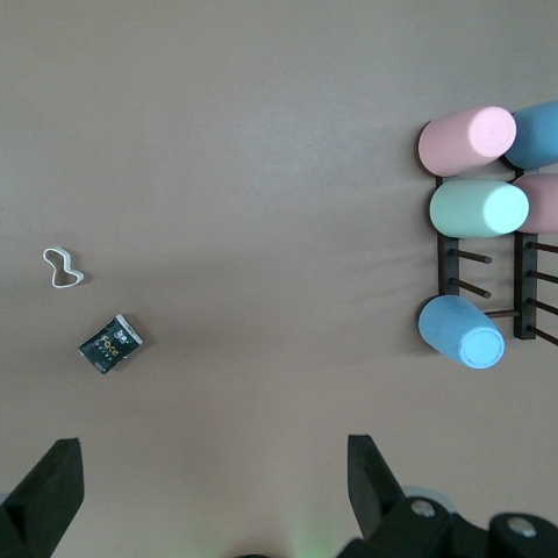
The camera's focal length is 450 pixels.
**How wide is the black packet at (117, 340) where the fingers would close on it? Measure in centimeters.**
about 5.2 centimeters

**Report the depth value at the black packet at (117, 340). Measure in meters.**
about 0.643 meters

